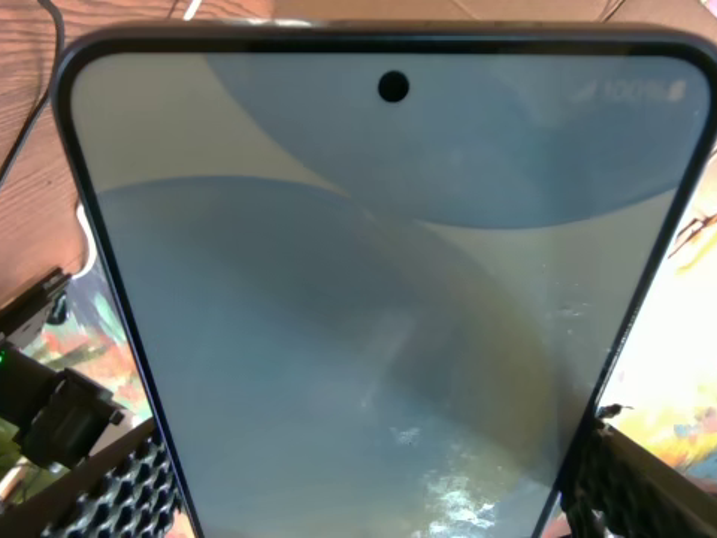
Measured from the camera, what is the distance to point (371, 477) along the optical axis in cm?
9.1

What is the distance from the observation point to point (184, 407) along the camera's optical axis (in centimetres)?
8.2

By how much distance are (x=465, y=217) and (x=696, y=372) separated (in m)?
1.300

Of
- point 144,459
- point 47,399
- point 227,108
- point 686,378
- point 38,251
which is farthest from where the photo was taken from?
point 686,378

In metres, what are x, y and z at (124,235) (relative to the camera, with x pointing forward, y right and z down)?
(0.066, -0.032, -0.005)

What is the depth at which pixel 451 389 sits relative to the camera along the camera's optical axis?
8.0 cm

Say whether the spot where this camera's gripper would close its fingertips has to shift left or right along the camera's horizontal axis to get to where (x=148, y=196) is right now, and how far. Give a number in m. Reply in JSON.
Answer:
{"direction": "left", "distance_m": 0.025}

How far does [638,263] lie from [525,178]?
0.022 meters

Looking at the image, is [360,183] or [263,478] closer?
[360,183]

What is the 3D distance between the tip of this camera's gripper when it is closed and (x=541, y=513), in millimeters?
41

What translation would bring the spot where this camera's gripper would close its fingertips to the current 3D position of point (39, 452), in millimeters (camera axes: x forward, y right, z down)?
(357, -300, 140)

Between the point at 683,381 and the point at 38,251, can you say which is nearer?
the point at 38,251

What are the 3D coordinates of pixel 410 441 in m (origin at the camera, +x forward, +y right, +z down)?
(0.086, 0.009, 0.031)

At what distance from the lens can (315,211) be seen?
0.064 metres

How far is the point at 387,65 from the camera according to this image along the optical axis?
0.180 feet

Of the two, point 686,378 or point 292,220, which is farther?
point 686,378

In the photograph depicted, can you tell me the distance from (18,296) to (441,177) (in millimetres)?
604

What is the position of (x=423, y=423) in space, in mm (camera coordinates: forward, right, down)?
(84, 11, 27)

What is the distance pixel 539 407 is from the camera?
81mm

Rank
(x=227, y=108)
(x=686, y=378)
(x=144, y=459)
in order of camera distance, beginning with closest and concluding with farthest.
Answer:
1. (x=227, y=108)
2. (x=144, y=459)
3. (x=686, y=378)

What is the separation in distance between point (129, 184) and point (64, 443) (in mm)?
499

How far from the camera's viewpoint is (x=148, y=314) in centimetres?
7.3

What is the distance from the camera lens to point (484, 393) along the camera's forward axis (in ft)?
0.264

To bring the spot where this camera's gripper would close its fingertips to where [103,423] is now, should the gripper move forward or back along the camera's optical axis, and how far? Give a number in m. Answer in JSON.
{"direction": "forward", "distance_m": 0.373}

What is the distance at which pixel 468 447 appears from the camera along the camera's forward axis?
0.285 feet

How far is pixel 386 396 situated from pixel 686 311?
116.6 cm

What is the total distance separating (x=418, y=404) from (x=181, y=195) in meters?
0.050
